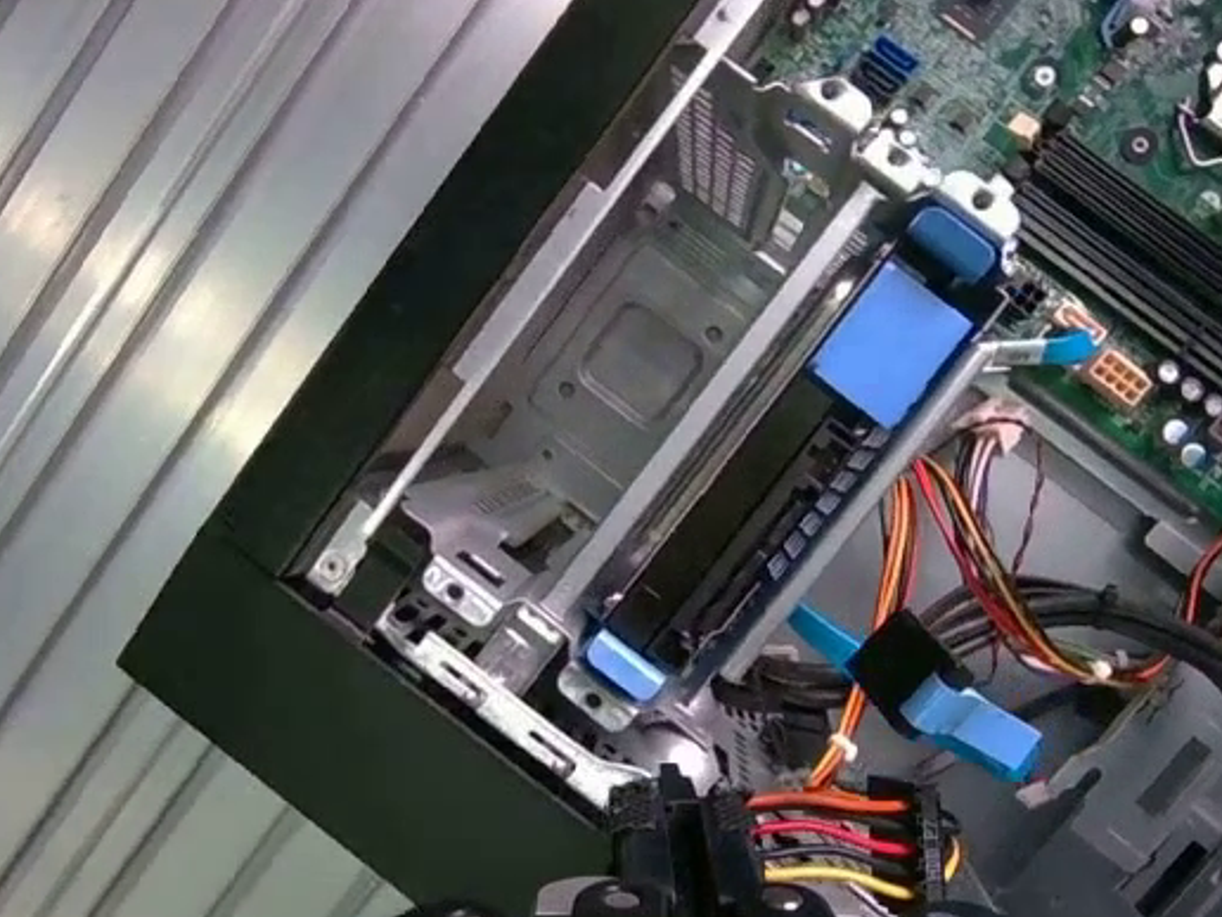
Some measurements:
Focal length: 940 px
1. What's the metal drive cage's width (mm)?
About 87 mm across.
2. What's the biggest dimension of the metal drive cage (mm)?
Best guess, 140 mm.
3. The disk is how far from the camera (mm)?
Roughly 195 mm from the viewpoint.
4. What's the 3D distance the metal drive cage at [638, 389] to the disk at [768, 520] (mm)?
I get 161 mm.
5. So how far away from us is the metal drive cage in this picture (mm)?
It's 349 mm away.
